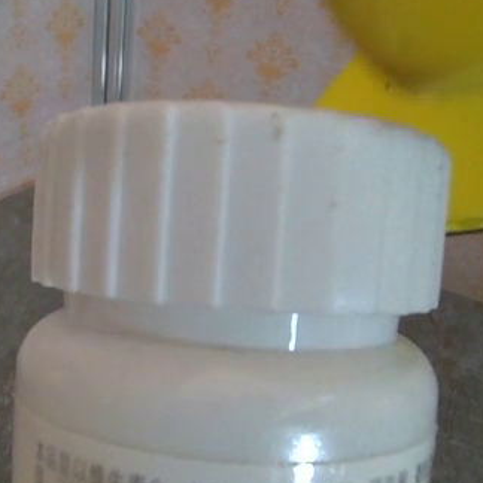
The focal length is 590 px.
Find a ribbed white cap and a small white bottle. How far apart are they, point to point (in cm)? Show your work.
Ribbed white cap: pixel (237, 206), depth ≈ 4.2 cm
Small white bottle: pixel (227, 416), depth ≈ 4.3 cm
Gap across the image ≈ 1.5 cm
Depth gap = 4.3 - 4.2 = 0.1 cm
Total distance = √(gap across the image² + depth gap²) = √(1.5² + 0.1²) = 1.5 cm
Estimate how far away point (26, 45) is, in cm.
60.4
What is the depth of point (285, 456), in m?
0.044
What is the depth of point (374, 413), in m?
0.048
